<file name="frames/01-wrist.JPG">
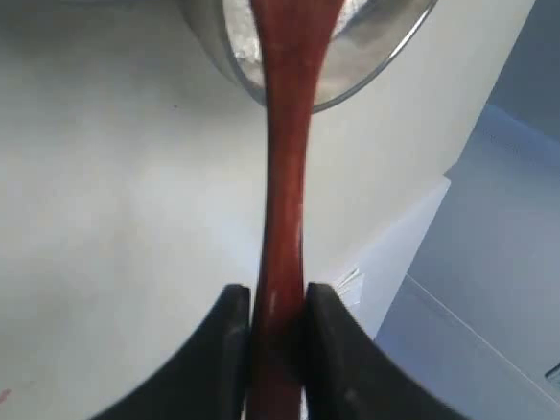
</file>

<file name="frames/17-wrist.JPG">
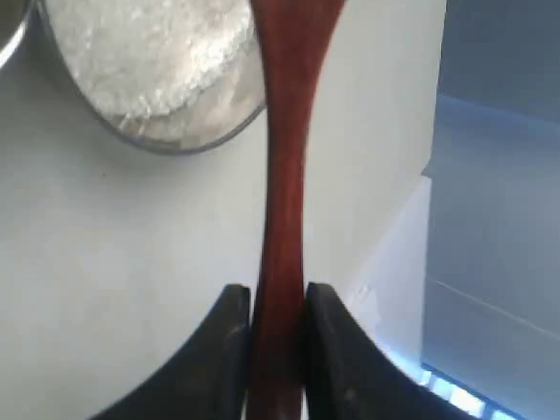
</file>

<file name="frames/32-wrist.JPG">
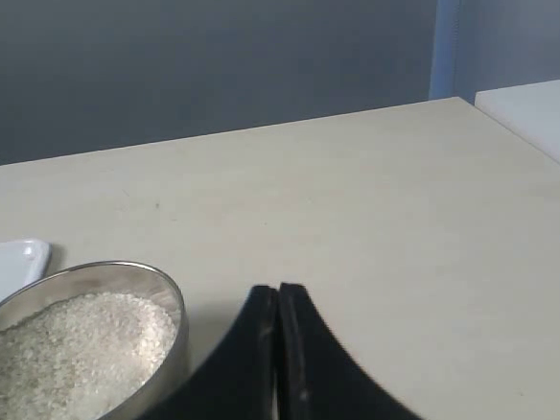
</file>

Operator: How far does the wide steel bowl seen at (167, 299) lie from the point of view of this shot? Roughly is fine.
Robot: It's roughly 0.31 metres from the lens.
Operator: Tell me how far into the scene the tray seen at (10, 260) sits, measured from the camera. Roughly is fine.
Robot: That's 0.46 metres.
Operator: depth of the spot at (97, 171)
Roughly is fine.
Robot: 0.61 metres from the camera.
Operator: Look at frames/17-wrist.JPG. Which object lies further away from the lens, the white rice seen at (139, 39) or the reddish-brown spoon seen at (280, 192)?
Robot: the white rice
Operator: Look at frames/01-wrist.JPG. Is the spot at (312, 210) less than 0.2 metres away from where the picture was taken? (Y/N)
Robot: N
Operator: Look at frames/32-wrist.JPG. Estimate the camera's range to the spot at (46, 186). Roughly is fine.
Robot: Somewhere near 0.59 metres.
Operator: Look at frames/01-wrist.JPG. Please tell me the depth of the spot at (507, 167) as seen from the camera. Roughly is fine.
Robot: 0.99 metres.
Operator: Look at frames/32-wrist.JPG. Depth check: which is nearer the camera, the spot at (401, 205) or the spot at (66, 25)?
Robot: the spot at (401, 205)
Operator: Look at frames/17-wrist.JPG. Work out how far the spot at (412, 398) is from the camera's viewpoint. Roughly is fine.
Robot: 0.07 metres, roughly.
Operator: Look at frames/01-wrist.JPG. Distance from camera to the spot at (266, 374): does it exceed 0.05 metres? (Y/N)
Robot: Y
